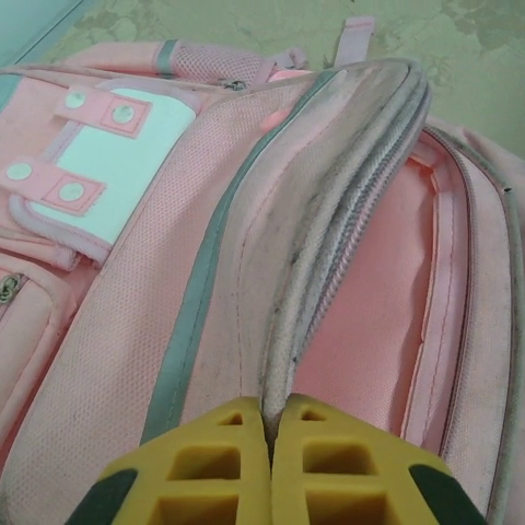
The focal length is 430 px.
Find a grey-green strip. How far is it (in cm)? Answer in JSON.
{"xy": [164, 60], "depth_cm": 30.8}
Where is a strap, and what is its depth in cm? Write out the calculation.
Position in the image: (353, 43)
Opposite edges: (340, 37), (367, 45)
Size in pixels = sqrt((367 - 340)**2 + (45 - 37)**2) = 28 px
Real size ~ 2.5 cm
Distance = focal length * real size / size in pixels = 430 * 2.5 / 28 = 38.4 cm
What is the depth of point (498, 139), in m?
0.30
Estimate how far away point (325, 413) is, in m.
0.08
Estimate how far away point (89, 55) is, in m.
0.33
